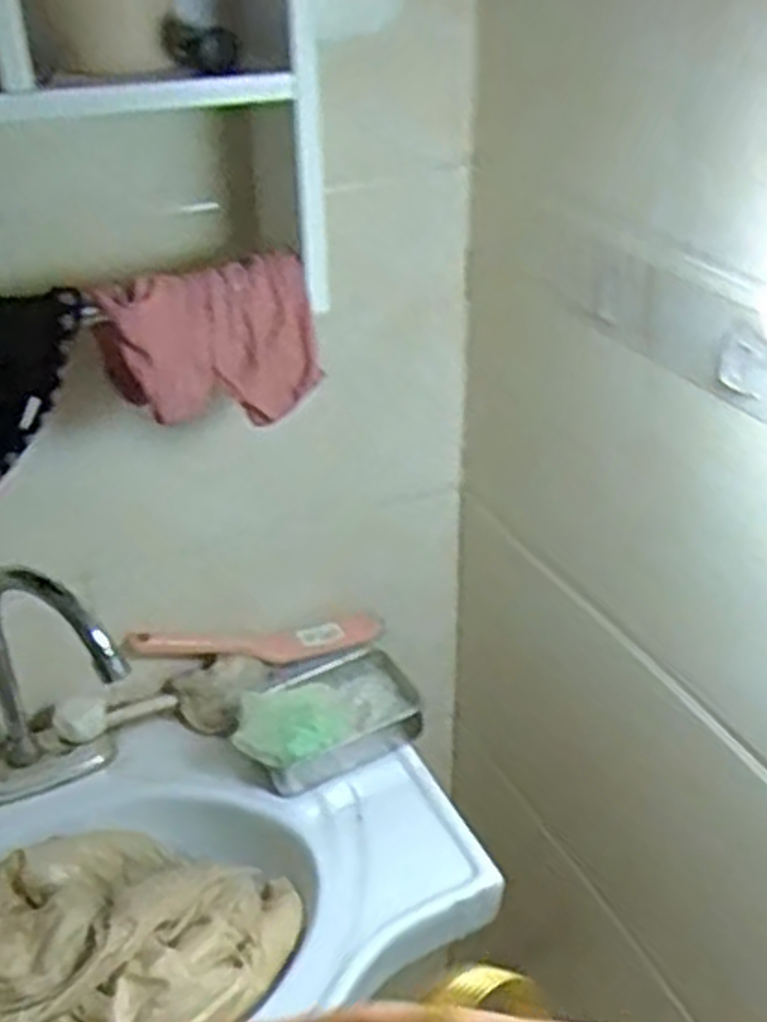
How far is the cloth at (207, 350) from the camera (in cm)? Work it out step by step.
Edges: (94, 334), (316, 334)
Physical size ≈ 15.3 cm
Size in the image = 316 − 94 = 222 px
Focal length ≈ 1030 px
Distance = focal length × physical size ÷ size in the image = 1030 × 15.3 ÷ 222 = 71.0 cm
